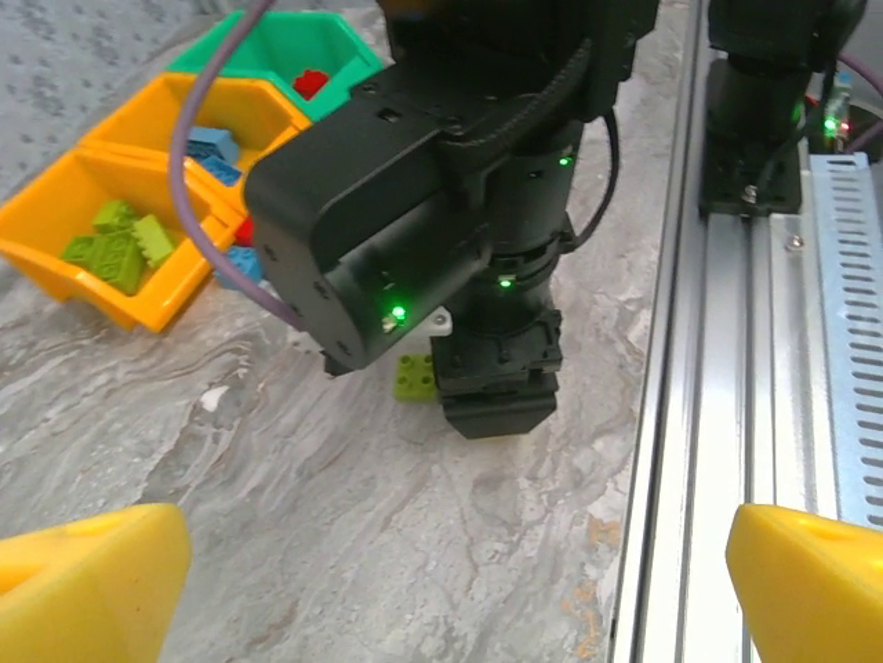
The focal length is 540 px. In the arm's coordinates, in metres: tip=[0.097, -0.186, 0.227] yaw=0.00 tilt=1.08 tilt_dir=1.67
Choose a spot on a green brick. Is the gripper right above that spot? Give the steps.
Green brick: pixel (415, 380)
Where the gripper would land: (537, 655)
Gap right in the picture ≈ -0.066 m
Gap up in the picture ≈ 0.160 m
Picture right, in the arm's axes = (cos(yaw), sin(yaw)) = (cos(0.00), sin(0.00)) = (1.000, 0.000)
Picture up, in the arm's axes = (-sin(yaw), cos(yaw)) = (0.000, 1.000)
Move = gap right × picture right + gap up × picture up = -0.066 × (1.000, 0.000) + 0.160 × (0.000, 1.000) = (-0.066, 0.160) m
Goal = tip + move = (0.097, -0.186) + (-0.066, 0.160) = (0.031, -0.026) m
Length of the move = √((-0.066)² + 0.160²) = 0.173 m
Lined up (within 0.02 m)? 0.173 ≥ 0.02, so no
